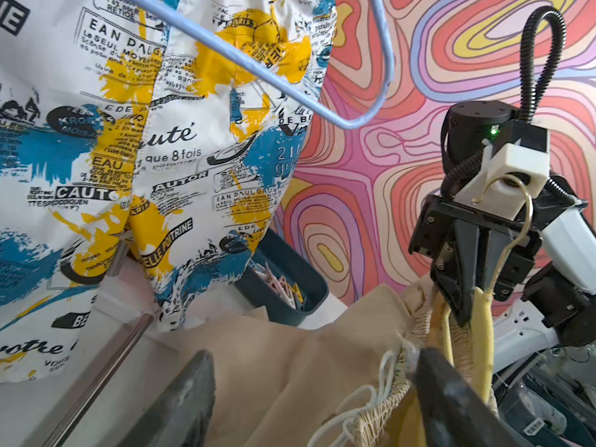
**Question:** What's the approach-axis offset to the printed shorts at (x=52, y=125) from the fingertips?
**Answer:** 6.9 inches.

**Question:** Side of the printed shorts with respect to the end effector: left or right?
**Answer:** Left.

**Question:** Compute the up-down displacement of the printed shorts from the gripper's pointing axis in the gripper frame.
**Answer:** 0.6 inches up.

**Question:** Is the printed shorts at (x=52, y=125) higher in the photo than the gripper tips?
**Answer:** Yes.

